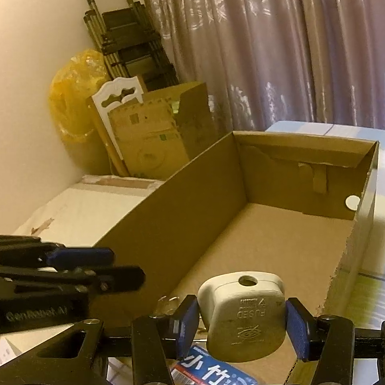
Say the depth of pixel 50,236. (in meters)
Pixel 50,236 sits about 1.232 m away.
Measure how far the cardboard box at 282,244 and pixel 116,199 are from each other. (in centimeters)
Roughly 102.3 cm.
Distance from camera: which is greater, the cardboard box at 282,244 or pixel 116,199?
It would be pixel 116,199.
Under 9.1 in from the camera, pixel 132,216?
Nope.
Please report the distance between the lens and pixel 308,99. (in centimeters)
Close to 146.2 cm.
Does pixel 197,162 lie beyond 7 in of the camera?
Yep.
